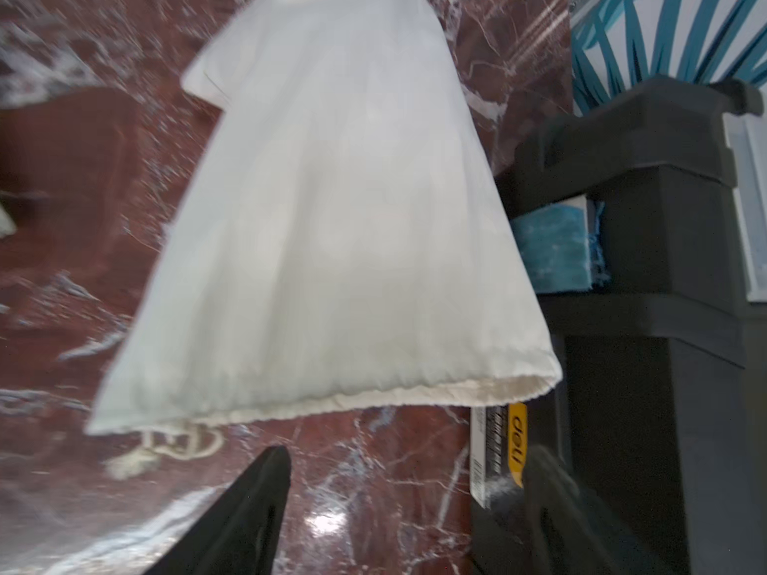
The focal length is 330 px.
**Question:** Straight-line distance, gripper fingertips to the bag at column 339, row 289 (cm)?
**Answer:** 5.7 cm.

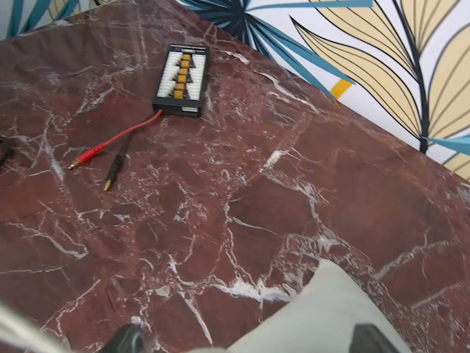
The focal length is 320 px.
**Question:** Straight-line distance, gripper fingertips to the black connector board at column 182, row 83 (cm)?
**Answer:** 42.1 cm.

